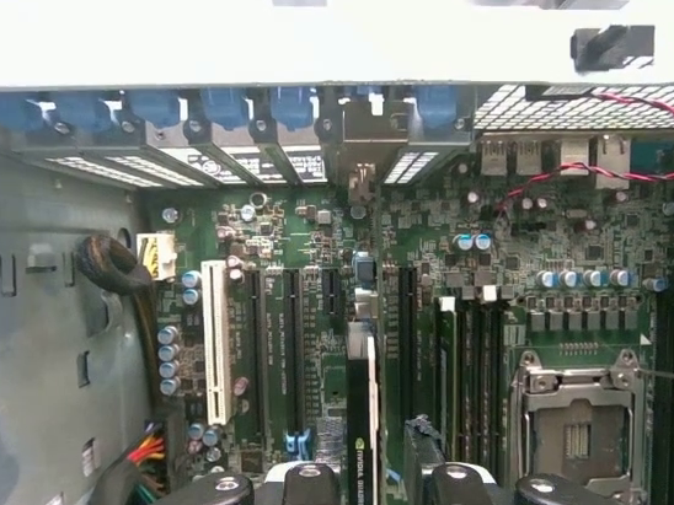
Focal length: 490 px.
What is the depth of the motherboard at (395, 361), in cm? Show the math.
Physical size ≈ 27.2 cm
Opposite edges: (165, 395), (656, 323)
Size in pixels = √((656 - 165)² + (395 - 323)²) = 496 px
Distance from the camera = focal length · physical size / size in pixels = 490 · 27.2 / 496 = 26.9 cm
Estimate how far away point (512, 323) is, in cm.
26.5
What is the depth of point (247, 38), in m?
0.107
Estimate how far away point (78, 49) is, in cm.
10.6
